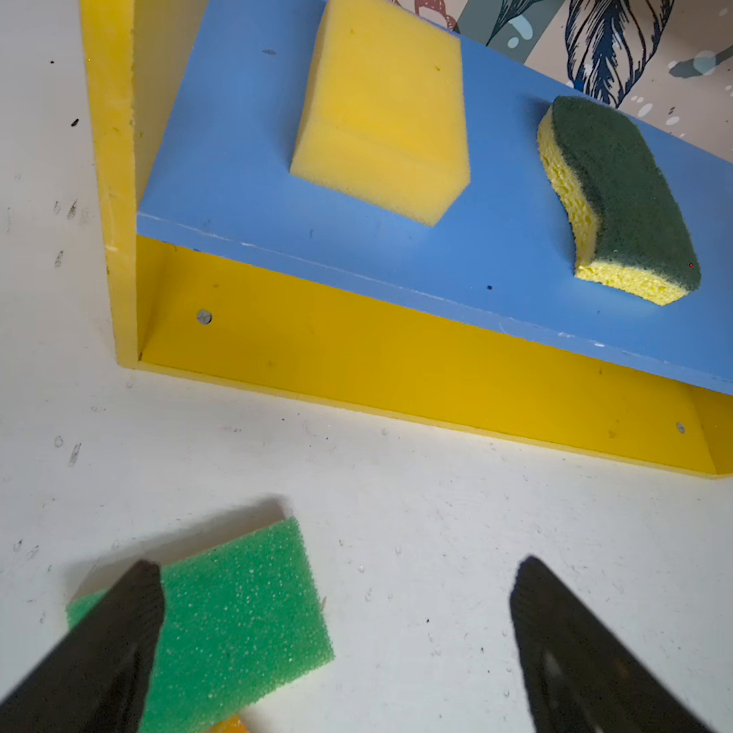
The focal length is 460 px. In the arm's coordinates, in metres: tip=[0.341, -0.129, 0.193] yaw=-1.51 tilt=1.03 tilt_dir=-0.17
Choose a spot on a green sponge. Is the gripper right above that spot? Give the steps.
Green sponge: at (242, 617)
Going straight down, the gripper lands at: (212, 591)
Offset right in the picture: about 0.016 m
Offset up in the picture: about -0.010 m
Picture right, in the arm's axes = (cos(yaw), sin(yaw)) = (cos(-1.51), sin(-1.51)) = (0.061, -0.998)
Picture up, in the arm's axes = (-sin(yaw), cos(yaw)) = (0.998, 0.061)
Move = offset right * picture right + offset up * picture up = 0.016 * (0.061, -0.998) + (-0.010) * (0.998, 0.061) = (-0.009, -0.017) m
New position = tip + move = (0.341, -0.129) + (-0.009, -0.017) = (0.332, -0.146) m
Distance to move = sqrt((-0.009)^2 + (-0.017)^2) = 0.019 m
Lined up (within 0.02 m)? 0.019 < 0.02, so yes
